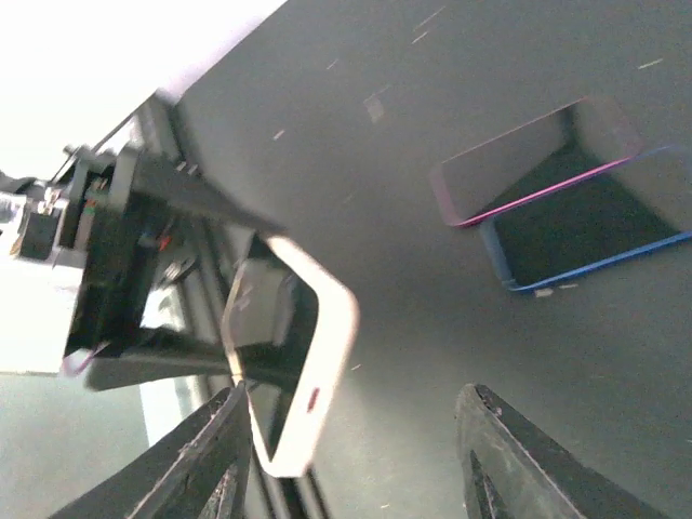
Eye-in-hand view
If the arm reached for the image centre instead of the slim pink-rimmed phone at 580,140, which way would it need to shift to reach the slim pink-rimmed phone at 580,140, right or left?
[A] left
[B] right
=> [B] right
If this photo were printed and then turned round through a full circle, which side would the dark blue-rimmed phone at 628,211 be on, left or right?
[A] right
[B] left
=> [A] right
If the slim pink-rimmed phone at 580,140 were pushed to the left in the image, would it end up nearer the photo's centre?
[A] no
[B] yes
=> [B] yes
Which direction, right or left, would you tug the dark blue-rimmed phone at 628,211 to get it nearer the middle of the image?
[A] right
[B] left
=> [B] left
